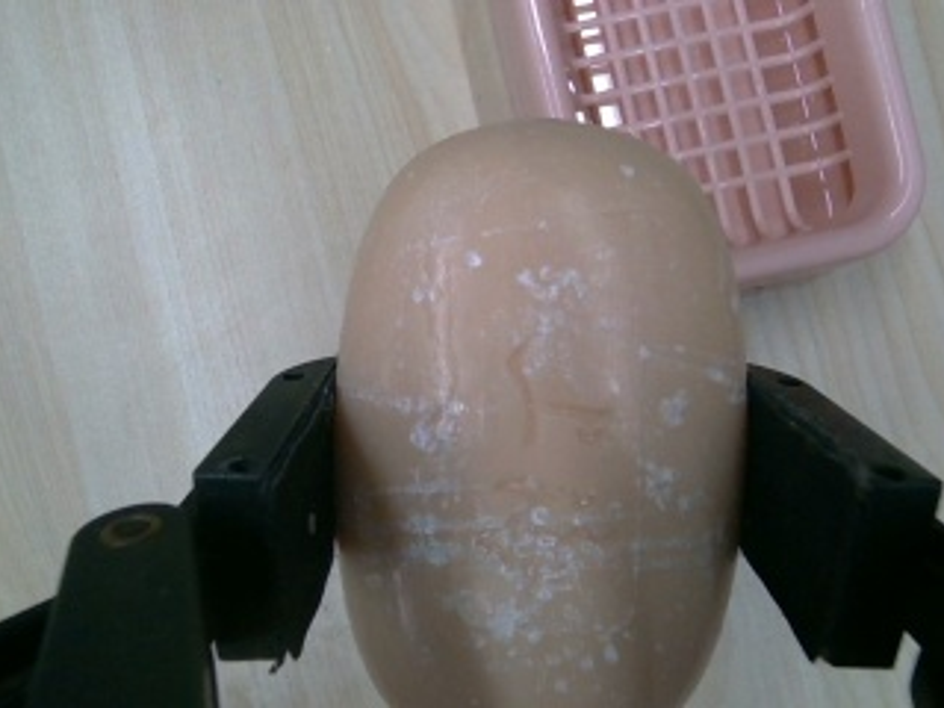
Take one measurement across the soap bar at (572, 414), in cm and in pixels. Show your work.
True span: about 5.1 cm
Endpoints: (337, 414), (741, 414)
Span in pixels = 741 - 337 = 404 px
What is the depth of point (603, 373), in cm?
7.1
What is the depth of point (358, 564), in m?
0.08
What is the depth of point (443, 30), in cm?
18.4
